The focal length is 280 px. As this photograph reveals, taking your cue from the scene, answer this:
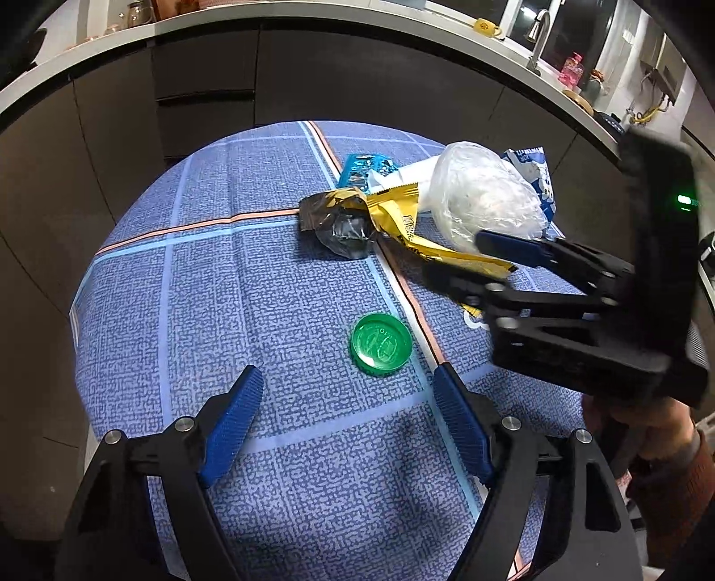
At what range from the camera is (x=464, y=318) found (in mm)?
193

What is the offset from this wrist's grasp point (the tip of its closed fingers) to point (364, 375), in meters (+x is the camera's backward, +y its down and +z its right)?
(-0.024, 0.009, 0.008)

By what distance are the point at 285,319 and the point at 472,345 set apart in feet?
0.426

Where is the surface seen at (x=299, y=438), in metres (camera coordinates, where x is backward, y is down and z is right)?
(-0.127, 0.071, -0.027)

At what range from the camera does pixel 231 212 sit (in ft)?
0.679

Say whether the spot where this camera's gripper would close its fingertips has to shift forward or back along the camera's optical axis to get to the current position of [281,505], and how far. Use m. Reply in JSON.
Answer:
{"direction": "back", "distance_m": 0.027}

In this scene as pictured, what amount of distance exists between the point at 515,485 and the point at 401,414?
10.3 centimetres

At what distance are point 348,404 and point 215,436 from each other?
0.086m

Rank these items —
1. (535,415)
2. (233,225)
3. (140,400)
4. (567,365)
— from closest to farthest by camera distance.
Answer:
1. (567,365)
2. (140,400)
3. (535,415)
4. (233,225)

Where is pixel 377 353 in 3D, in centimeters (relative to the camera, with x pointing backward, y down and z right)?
(-16.2, 3.2, 1.6)

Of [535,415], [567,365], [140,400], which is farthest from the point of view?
[535,415]

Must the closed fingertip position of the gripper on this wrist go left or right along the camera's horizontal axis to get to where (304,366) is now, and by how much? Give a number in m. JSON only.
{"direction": "left", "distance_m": 0.026}

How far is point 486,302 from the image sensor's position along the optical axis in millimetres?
114

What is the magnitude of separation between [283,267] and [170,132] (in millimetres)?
896

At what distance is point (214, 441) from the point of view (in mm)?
66

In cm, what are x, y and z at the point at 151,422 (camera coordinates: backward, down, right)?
(-10.9, 6.6, -10.8)

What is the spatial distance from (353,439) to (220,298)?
117mm

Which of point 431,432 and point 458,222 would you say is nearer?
point 431,432

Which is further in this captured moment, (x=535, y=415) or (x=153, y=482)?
(x=535, y=415)

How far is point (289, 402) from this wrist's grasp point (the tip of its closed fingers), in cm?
3.9

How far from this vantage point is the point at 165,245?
0.574ft

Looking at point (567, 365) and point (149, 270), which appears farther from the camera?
point (149, 270)

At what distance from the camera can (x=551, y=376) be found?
8.3 cm

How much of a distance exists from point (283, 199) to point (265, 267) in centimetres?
7.9

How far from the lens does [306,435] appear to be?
129 mm

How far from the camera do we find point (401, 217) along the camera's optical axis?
0.194 m

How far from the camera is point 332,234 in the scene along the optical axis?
0.606ft
